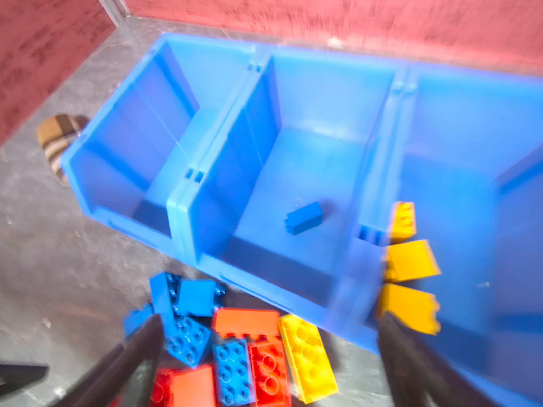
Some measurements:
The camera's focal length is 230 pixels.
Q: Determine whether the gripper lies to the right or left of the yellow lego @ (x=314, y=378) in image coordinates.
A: Left.
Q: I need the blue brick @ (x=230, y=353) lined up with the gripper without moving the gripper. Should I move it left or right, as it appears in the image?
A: Right.
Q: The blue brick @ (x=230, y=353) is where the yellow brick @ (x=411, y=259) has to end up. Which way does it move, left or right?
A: Left.
